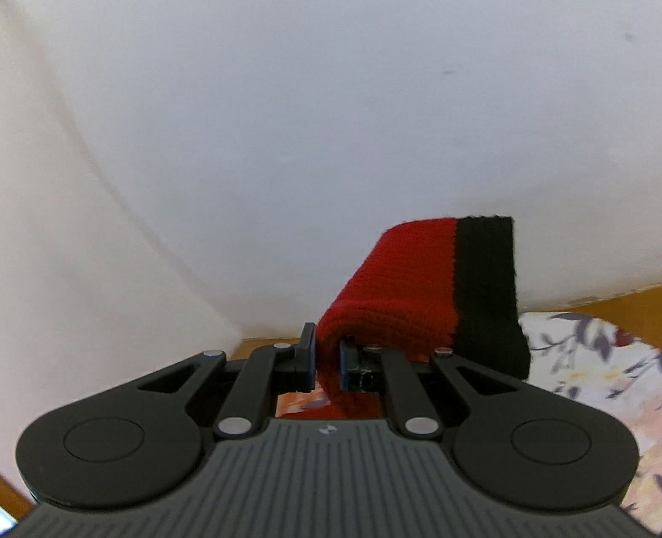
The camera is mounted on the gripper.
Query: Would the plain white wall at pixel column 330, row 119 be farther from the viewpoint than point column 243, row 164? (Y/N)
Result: N
